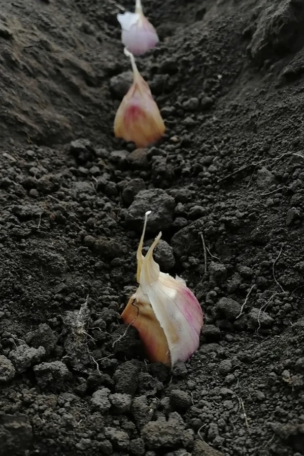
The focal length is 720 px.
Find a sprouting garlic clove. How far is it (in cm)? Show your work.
Location: (163, 311)
Edge pixels: (146, 214), (178, 360)
Size in the image = sqrt((178 - 146)^2 + (360 - 214)^2) = 149 px
True size: about 4.5 cm
Depth = focal length * true size / size in the image = 720 * 4.5 / 149 = 21.7 cm
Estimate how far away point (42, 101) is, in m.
0.286
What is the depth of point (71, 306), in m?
0.227
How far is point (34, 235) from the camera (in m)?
0.239
